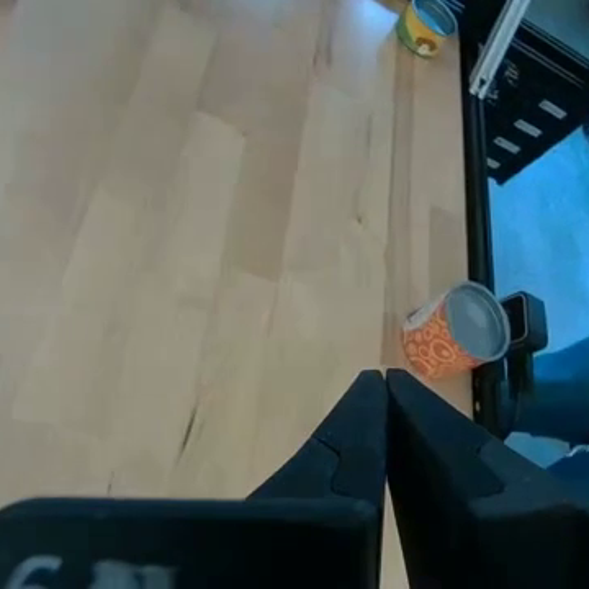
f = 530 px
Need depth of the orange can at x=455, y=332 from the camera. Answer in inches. About 15.7 inches from the camera.
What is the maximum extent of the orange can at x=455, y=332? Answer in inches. I make the orange can at x=455, y=332 about 3.4 inches.
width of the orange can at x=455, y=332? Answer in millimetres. Looks like 60 millimetres.
